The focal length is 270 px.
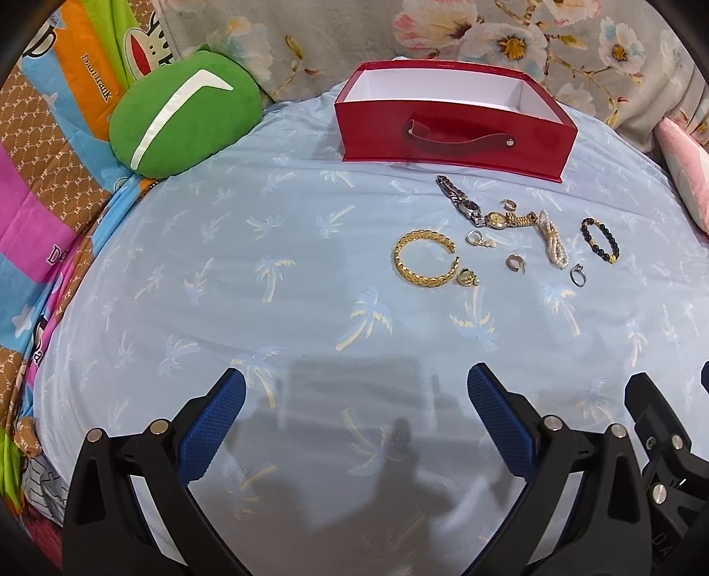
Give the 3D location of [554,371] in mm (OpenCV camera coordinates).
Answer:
(149, 63, 157)

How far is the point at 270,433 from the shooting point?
0.161m

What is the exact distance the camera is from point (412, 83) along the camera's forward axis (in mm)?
417

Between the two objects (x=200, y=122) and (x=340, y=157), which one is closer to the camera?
(x=340, y=157)

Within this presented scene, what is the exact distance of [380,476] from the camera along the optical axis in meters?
0.138

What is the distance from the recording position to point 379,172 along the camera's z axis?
324 millimetres

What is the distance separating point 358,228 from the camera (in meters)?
0.265

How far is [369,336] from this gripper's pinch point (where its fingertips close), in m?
0.067

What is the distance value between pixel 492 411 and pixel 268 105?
727 mm

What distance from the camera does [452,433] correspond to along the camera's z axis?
0.148 m

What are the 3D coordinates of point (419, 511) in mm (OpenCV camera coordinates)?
(39, 135, 120)

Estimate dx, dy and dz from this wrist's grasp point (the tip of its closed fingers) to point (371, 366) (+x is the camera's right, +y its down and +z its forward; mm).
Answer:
(12, 19, 53)

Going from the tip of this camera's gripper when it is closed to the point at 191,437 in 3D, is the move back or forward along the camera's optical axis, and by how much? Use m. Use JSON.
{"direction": "back", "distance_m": 0.068}

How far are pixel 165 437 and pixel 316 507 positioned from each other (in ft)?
0.399

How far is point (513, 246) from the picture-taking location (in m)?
0.230

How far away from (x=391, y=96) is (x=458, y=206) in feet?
1.173

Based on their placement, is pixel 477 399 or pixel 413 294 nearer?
pixel 477 399

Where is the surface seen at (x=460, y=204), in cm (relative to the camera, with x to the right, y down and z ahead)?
(11.2, -8.8, 26.5)

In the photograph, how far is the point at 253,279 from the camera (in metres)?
0.244

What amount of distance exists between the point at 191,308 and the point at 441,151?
326 mm

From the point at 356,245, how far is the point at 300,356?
0.114m

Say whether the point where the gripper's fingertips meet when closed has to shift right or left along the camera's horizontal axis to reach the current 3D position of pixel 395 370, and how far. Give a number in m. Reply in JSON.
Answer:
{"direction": "right", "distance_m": 0.028}

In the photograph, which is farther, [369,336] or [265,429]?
[369,336]

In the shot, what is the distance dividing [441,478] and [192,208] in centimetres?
43.6

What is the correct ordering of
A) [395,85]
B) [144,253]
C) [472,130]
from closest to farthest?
[472,130]
[144,253]
[395,85]

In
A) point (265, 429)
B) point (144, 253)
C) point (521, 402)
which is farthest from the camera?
point (144, 253)

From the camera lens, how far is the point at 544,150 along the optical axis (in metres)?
0.261
